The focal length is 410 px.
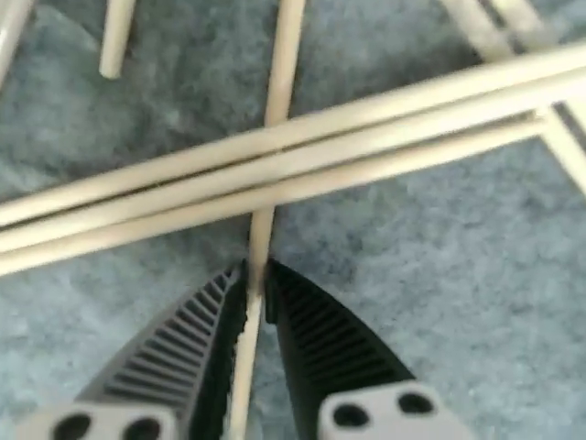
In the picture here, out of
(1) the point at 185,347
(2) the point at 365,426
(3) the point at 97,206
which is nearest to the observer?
(2) the point at 365,426

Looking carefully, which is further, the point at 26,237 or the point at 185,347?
the point at 26,237

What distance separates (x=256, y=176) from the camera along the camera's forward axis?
0.108 metres

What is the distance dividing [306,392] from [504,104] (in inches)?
3.17

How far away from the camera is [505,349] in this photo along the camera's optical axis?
0.140 metres

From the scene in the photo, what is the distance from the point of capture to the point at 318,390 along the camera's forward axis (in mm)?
87

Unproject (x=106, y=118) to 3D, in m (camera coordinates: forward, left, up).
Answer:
(0.117, 0.052, 0.029)

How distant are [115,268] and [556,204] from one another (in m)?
0.134

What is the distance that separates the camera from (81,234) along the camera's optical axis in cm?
11.8

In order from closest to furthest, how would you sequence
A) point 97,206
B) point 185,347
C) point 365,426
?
point 365,426, point 185,347, point 97,206

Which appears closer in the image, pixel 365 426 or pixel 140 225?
pixel 365 426

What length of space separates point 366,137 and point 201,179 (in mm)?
44

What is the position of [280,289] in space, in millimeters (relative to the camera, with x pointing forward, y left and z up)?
(117, 3, -19)

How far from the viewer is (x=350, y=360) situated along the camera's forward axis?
0.302 ft

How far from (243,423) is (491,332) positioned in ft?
0.304

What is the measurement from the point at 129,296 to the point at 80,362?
0.035 meters

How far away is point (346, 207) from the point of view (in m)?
0.123

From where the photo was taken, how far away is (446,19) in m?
0.105

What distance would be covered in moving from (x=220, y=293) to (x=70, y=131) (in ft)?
0.206

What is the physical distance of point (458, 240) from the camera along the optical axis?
4.94 inches

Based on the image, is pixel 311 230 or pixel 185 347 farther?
pixel 311 230

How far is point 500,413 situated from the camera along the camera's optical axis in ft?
0.494

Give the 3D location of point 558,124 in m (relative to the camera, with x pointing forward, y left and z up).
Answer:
(0.109, -0.071, 0.026)
